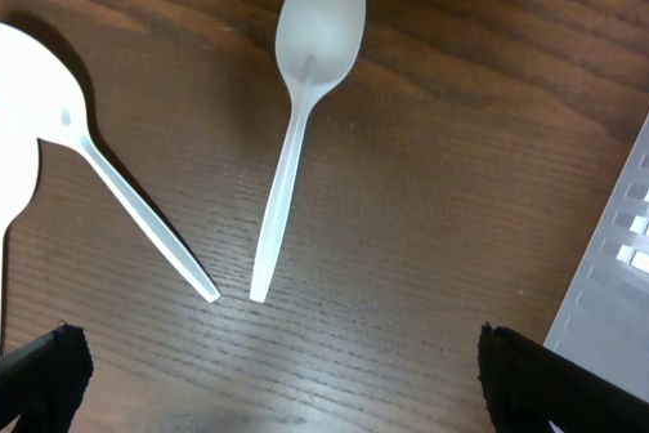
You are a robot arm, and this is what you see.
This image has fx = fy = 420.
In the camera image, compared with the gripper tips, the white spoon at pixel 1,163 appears higher.
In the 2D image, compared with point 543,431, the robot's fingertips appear higher.
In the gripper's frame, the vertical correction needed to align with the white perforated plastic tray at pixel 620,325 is 52 mm down.
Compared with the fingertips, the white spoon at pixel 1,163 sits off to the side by 141 mm left.
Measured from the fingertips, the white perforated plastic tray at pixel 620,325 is 167 mm away.
